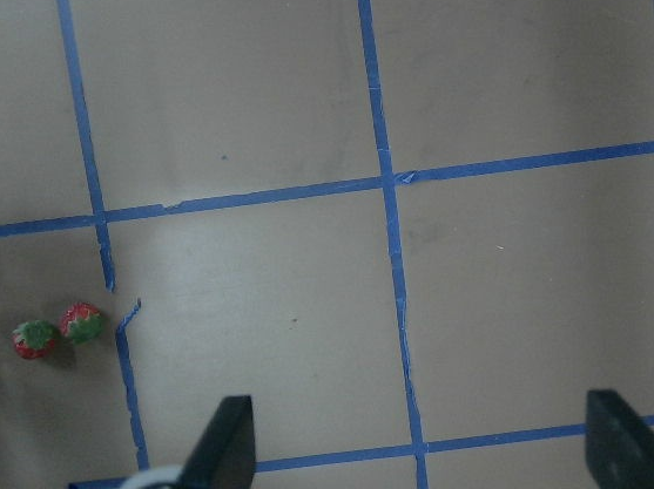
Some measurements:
**Question:** what's the side-to-side gap from the fingers to the strawberry at pixel <35, 337>
Use a full sentence.
**Answer:** The sideways correction needed to align the end effector with the strawberry at pixel <35, 337> is 29.0 cm left.

**Question:** Teleop check — nudging the hand 20 cm forward, would it still be short of the strawberry at pixel <35, 337>? Return a boolean.
**Answer:** true

